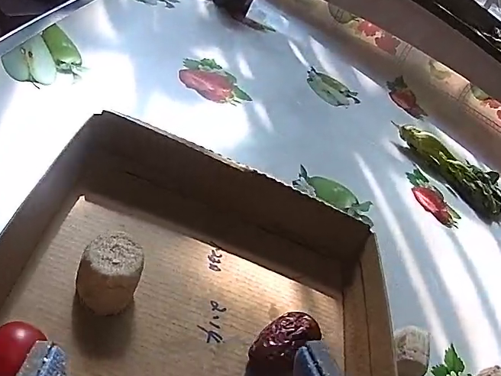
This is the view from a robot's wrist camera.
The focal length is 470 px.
If the red cherry tomato at [11, 344] rolls and bumps the beige cylindrical chunk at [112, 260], does the beige cylindrical chunk get pushed right or left as the camera sees it? Answer in JSON.
Answer: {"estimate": "right"}
From the camera's view, a person staring at the red cherry tomato at [11, 344] hears 'look at the wrinkled dark date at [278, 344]'. Which way do they turn, right or left? Answer in JSON.
Answer: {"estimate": "right"}
Suppose someone exchanges the positions of the wrinkled dark date and the beige cylindrical chunk; where would the wrinkled dark date sit relative to the beige cylindrical chunk in the photo, left or right? Answer in JSON.
Answer: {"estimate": "left"}
